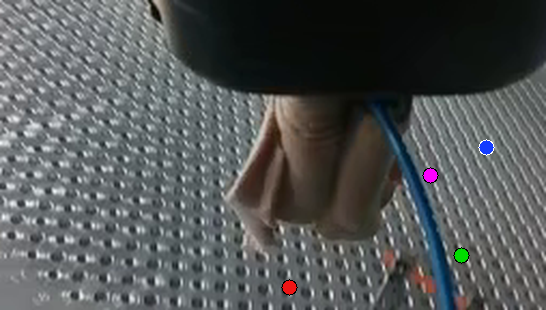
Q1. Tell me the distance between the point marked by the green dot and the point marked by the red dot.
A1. I get 0.147 m.

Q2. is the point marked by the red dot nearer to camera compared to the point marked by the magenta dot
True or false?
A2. true

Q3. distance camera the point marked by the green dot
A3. It's roughly 0.495 m from the lens.

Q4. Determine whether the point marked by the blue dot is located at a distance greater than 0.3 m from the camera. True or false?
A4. true

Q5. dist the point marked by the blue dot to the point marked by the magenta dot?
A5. The distance is about 0.094 m.

